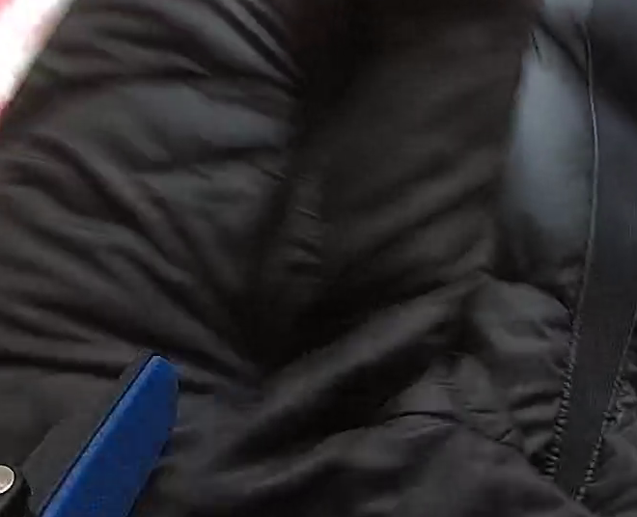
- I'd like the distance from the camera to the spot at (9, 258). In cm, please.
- roughly 15.5 centimetres
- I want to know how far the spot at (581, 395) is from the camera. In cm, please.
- roughly 15.5 centimetres
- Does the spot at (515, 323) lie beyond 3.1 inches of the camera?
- yes
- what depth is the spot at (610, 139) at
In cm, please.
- roughly 20.8 centimetres
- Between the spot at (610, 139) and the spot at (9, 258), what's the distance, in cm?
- roughly 21.5 centimetres
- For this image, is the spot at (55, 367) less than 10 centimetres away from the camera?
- no
